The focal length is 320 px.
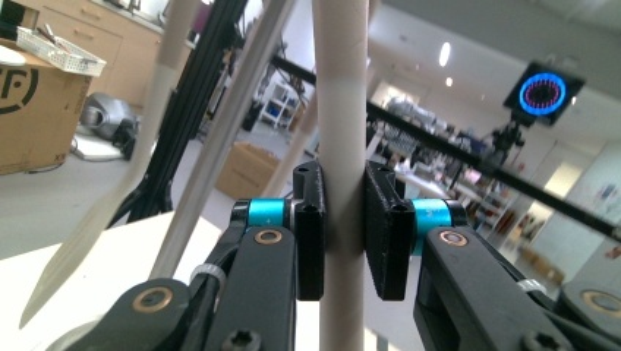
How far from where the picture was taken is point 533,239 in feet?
15.930

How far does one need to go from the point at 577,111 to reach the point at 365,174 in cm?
549.1

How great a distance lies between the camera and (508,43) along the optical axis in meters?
4.267

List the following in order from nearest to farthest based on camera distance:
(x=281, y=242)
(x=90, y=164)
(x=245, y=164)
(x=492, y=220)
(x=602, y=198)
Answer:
(x=281, y=242), (x=90, y=164), (x=245, y=164), (x=602, y=198), (x=492, y=220)

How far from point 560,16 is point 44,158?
5.506 meters

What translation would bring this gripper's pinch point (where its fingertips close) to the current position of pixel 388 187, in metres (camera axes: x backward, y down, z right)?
(0.027, -0.004, 0.012)

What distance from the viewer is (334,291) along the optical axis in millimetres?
97

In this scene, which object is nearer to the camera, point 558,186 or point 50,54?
point 50,54

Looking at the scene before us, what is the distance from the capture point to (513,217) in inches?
204.74

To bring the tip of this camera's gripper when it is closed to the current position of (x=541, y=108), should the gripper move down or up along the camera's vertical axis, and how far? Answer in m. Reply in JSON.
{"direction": "up", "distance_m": 0.169}

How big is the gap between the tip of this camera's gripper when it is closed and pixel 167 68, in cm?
14.6

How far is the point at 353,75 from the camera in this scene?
0.085 metres

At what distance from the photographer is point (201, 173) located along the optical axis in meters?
0.239

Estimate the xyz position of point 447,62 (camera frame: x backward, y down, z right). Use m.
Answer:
(-4.530, -1.624, 1.957)

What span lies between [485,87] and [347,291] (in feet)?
16.849

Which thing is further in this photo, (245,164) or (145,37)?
(145,37)

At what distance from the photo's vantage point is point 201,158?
0.237 meters

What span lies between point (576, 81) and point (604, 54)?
4.644m

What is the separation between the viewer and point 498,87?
438.5 cm

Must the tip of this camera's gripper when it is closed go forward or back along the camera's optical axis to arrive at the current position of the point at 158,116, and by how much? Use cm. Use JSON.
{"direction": "forward", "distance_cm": 8.3}

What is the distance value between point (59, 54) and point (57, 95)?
0.631 ft

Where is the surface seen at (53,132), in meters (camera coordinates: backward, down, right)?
(-1.521, -0.208, -1.241)

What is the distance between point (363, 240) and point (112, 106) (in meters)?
2.437

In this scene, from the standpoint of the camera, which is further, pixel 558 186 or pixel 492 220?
pixel 492 220

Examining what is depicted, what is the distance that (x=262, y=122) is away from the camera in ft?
16.299

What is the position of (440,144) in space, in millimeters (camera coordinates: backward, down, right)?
(-935, -92, 381)

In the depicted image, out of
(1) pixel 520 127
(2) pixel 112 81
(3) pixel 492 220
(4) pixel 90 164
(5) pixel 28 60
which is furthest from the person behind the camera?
(3) pixel 492 220
